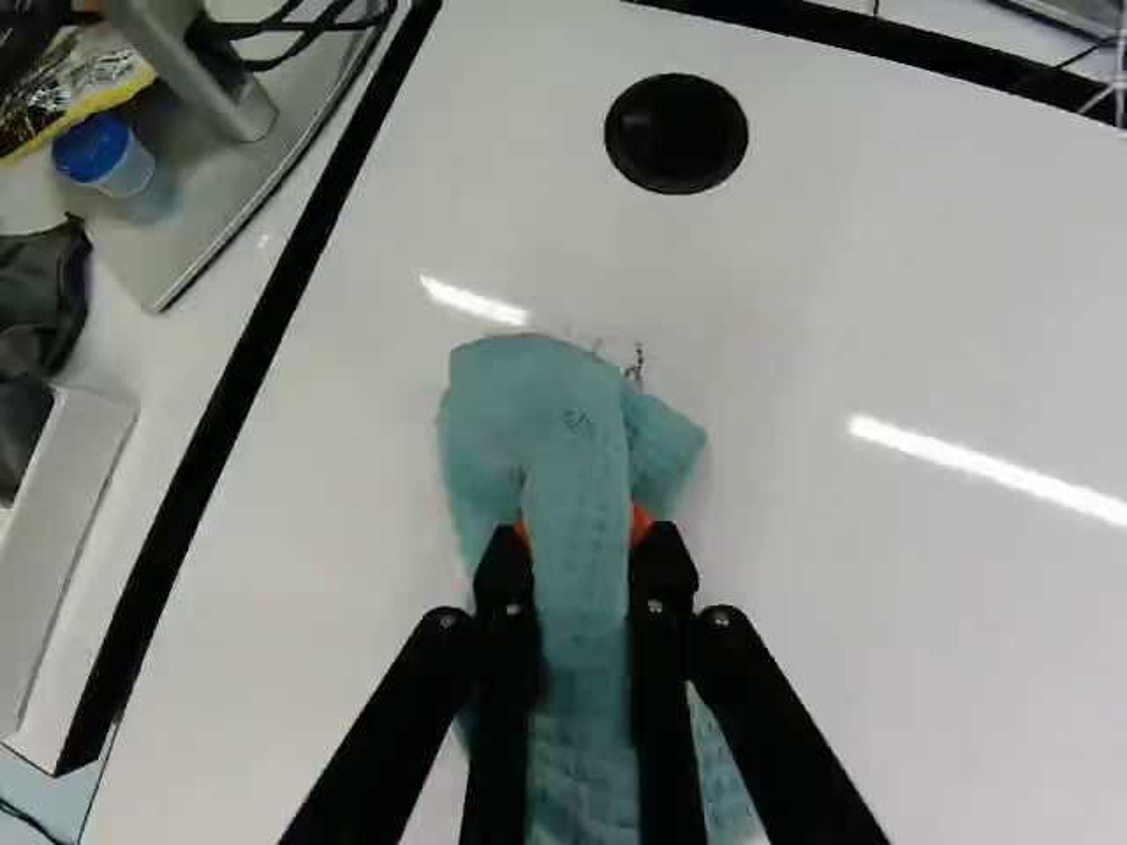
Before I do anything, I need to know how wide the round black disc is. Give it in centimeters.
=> 8.9 cm
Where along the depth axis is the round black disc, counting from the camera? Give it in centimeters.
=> 26.0 cm
